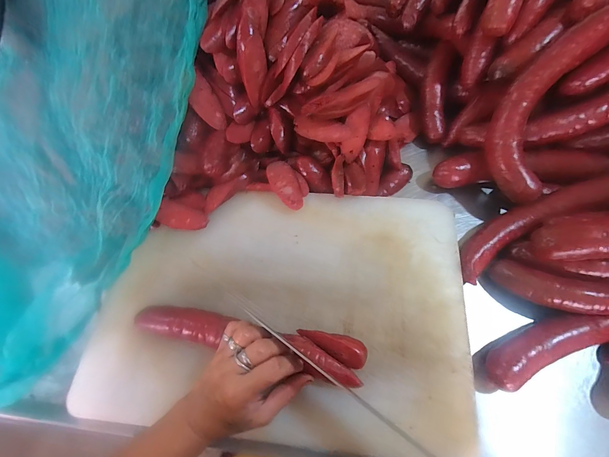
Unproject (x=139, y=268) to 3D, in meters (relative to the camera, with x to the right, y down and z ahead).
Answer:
(-0.212, 0.051, 0.380)

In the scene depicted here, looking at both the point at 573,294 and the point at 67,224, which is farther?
the point at 67,224

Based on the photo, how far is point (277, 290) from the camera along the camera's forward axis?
14.38 inches

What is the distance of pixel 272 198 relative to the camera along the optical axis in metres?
0.42

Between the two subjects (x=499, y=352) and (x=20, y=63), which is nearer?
(x=499, y=352)

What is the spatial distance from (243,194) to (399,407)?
0.32m

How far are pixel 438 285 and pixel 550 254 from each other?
0.395 ft

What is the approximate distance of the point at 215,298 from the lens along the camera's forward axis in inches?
14.19

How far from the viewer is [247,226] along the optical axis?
407 millimetres

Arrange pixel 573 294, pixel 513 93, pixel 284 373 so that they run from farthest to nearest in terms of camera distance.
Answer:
pixel 513 93, pixel 573 294, pixel 284 373

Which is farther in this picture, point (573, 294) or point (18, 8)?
point (18, 8)

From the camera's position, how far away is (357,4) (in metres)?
0.55

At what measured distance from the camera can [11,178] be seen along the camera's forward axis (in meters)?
0.39

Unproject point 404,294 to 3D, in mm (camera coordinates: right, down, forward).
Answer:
(118, 78, 349)

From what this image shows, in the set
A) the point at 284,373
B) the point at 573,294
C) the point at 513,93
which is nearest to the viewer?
the point at 284,373

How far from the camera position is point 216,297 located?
1.184ft

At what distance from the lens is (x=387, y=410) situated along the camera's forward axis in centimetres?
30.7

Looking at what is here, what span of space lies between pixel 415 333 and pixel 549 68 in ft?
1.14

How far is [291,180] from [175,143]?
155 mm

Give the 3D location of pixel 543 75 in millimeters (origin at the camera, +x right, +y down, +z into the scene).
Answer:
(284, -182, 353)

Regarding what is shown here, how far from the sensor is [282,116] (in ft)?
1.39

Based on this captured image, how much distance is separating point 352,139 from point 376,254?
0.16m

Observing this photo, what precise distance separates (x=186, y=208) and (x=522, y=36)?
0.49m
